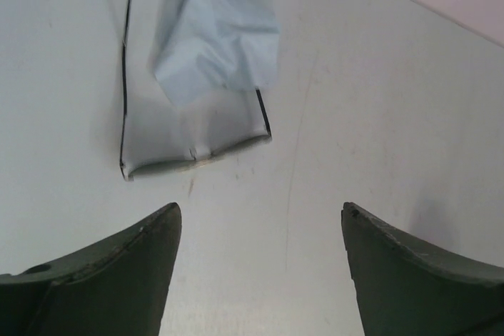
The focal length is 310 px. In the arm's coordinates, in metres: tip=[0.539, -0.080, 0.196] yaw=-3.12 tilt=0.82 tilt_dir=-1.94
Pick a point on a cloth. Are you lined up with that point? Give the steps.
Cloth: pixel (214, 44)
Spot straight below the gripper: (197, 168)
Offset right in the image ~ 0.019 m
Offset up in the image ~ 0.121 m
Image right, in the arm's axes = (cos(yaw), sin(yaw)) = (cos(-3.12), sin(-3.12)) = (-1.000, -0.022)
Image up, in the arm's axes = (-sin(yaw), cos(yaw)) = (0.022, -1.000)
Move = offset right * image right + offset up * image up = 0.019 * (-1.000, -0.022) + 0.121 * (0.022, -1.000) = (-0.016, -0.121) m
New position = tip + move = (0.539, -0.080) + (-0.016, -0.121) = (0.523, -0.201) m
Distance to move = sqrt((-0.016)**2 + (-0.121)**2) = 0.122 m
Lined up (within 0.02 m)? 0.122 >= 0.02, so no
